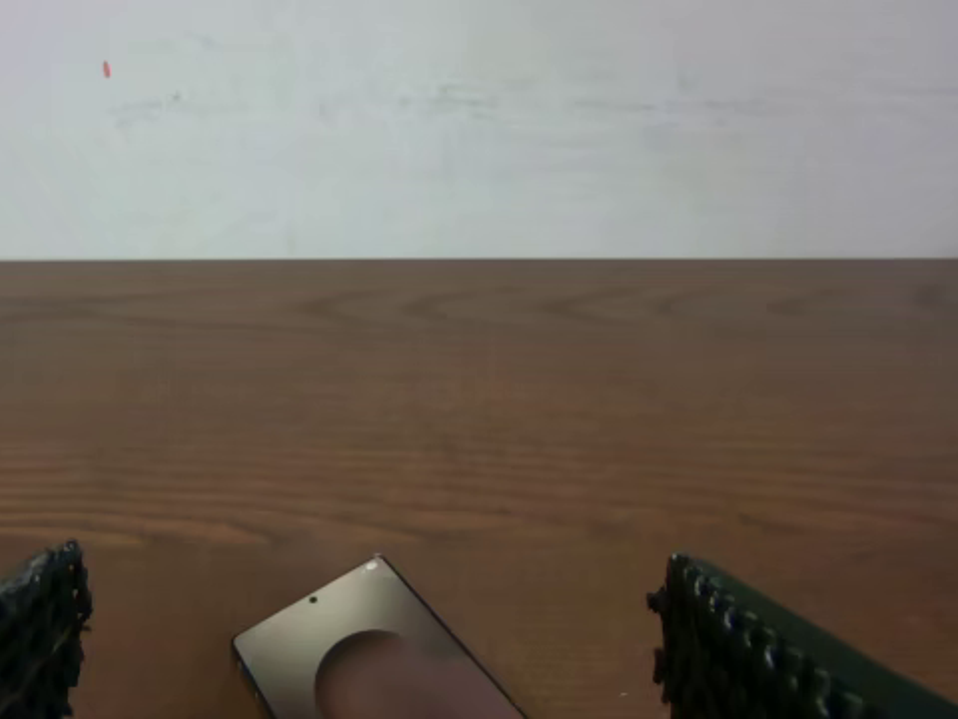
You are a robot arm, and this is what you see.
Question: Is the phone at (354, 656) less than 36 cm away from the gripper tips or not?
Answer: yes

